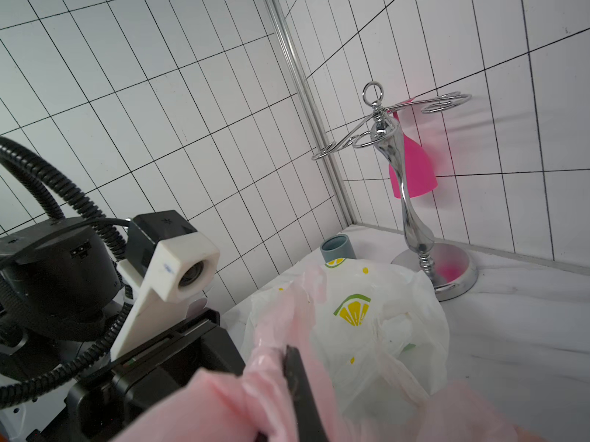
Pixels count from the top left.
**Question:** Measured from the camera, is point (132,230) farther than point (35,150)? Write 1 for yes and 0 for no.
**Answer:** 0

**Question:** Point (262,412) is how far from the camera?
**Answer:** roughly 7.1cm

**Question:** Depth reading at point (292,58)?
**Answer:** roughly 75.4cm

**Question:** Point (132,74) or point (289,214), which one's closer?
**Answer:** point (132,74)

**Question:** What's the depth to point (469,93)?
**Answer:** roughly 42.3cm

